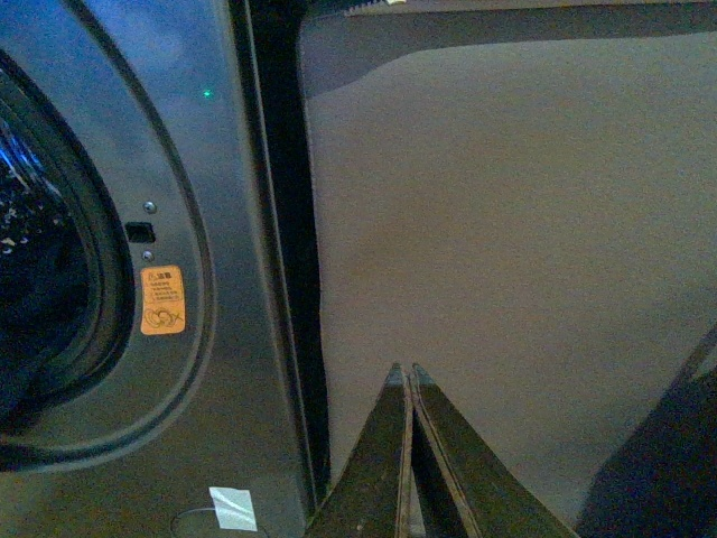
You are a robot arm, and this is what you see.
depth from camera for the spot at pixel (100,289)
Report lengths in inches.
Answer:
14 in
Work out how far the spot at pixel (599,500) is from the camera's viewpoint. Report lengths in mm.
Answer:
463 mm
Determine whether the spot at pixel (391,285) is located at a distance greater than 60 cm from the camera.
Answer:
nope
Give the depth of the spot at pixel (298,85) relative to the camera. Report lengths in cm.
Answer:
28 cm
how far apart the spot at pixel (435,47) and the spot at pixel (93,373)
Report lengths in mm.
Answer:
382 mm
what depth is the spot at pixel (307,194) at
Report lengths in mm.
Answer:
334 mm
